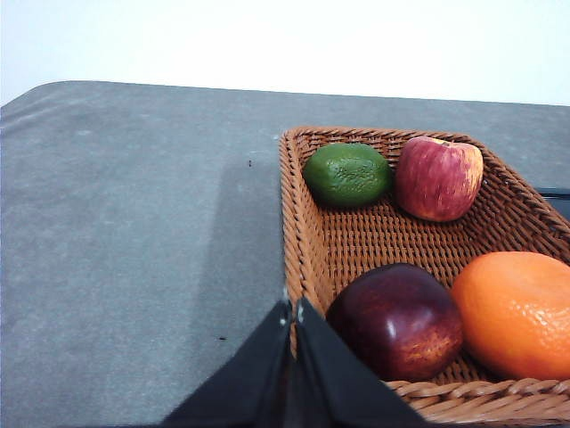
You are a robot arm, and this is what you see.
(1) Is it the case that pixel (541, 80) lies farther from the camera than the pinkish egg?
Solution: Not in frame
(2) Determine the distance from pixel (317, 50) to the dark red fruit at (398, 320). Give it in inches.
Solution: 23.1 in
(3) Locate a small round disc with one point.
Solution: No small round disc in this image
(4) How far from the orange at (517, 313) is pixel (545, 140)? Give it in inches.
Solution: 19.0 in
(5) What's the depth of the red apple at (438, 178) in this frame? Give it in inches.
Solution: 12.8 in
